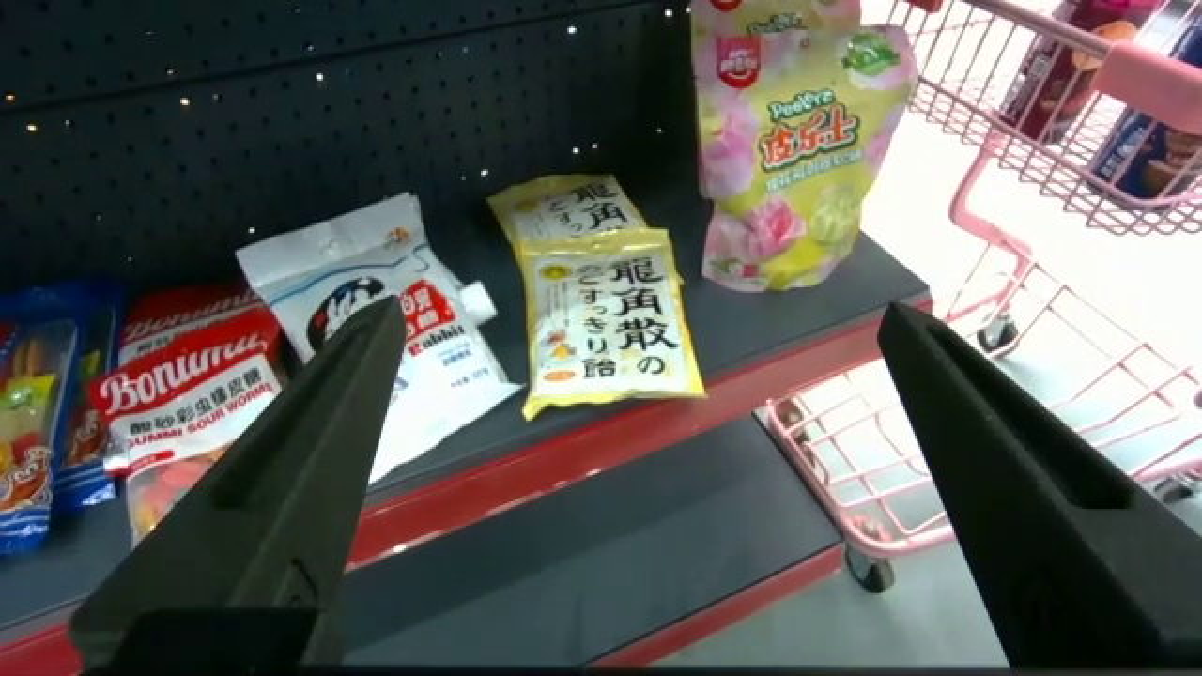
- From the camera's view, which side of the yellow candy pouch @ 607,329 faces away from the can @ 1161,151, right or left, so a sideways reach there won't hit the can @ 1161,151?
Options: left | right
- left
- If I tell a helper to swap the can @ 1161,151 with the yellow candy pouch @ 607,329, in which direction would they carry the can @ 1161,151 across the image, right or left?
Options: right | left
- left
